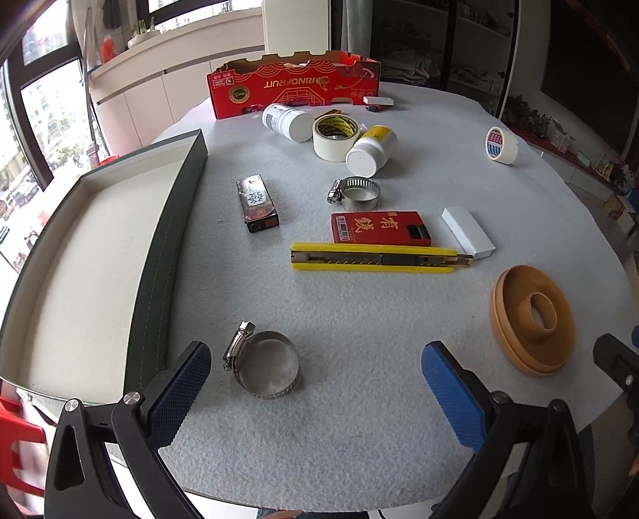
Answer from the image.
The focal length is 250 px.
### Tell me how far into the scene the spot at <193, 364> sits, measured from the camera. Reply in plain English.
The camera's distance to the spot at <193, 364> comes out to 87 millimeters.

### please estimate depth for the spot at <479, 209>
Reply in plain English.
Looking through the camera, the spot at <479, 209> is about 205 millimeters away.

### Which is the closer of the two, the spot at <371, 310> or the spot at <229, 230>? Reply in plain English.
In this photo, of the spot at <371, 310> and the spot at <229, 230>, the one closer to the camera is the spot at <371, 310>.

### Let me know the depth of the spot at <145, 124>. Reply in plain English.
In this image, the depth of the spot at <145, 124> is roughly 1041 millimeters.

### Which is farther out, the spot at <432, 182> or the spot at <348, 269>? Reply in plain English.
Of the spot at <432, 182> and the spot at <348, 269>, the one sitting further away is the spot at <432, 182>.

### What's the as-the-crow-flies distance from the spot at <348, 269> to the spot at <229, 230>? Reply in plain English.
The Euclidean distance from the spot at <348, 269> to the spot at <229, 230> measures 96 millimeters.

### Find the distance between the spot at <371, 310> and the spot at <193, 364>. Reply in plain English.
The actual distance between the spot at <371, 310> and the spot at <193, 364> is close to 100 millimeters.

